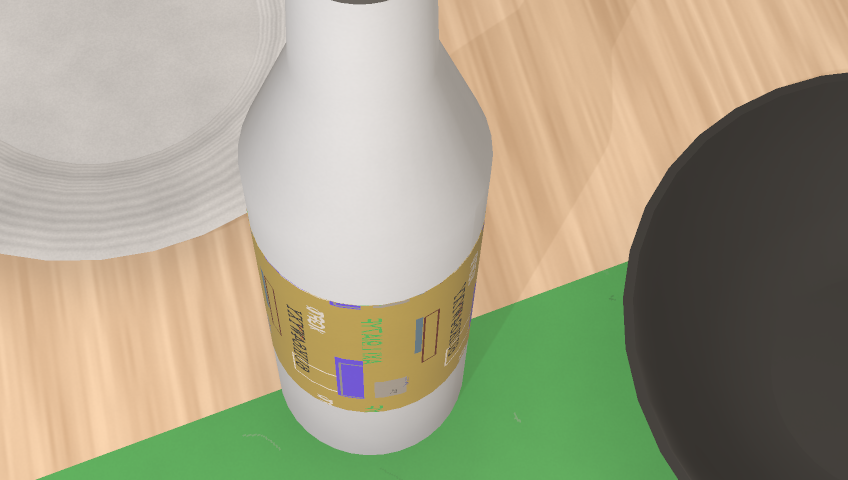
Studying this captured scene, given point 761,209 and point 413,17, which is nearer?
point 413,17

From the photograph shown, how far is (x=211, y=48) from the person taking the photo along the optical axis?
493 mm

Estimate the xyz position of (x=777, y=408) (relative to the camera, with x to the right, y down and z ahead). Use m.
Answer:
(0.113, 0.054, 0.435)

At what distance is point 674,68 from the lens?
0.499 meters

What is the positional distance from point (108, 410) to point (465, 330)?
12.6 cm

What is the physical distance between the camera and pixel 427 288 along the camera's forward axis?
327 mm

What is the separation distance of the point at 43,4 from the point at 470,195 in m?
0.255

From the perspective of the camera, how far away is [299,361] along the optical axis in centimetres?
37.6

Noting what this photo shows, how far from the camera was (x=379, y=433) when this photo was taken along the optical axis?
0.411 m

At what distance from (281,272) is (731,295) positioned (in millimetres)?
181

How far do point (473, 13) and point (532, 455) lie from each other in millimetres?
172

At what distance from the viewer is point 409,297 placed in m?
0.327

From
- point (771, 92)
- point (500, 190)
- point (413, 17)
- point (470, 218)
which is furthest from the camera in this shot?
point (500, 190)

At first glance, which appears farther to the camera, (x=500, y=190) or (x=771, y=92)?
(x=500, y=190)

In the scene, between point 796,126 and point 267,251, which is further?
point 796,126

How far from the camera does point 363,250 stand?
0.303m

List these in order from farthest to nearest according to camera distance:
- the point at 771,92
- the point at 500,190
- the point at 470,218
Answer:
the point at 500,190 → the point at 771,92 → the point at 470,218

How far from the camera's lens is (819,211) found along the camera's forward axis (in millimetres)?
460

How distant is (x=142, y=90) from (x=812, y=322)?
245mm

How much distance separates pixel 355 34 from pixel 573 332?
21.7 cm

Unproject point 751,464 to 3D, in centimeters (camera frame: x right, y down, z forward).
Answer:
(10.2, 7.0, 42.1)

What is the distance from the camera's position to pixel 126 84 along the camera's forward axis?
1.591 feet

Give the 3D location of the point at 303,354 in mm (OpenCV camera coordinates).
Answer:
(-33, 31, 368)
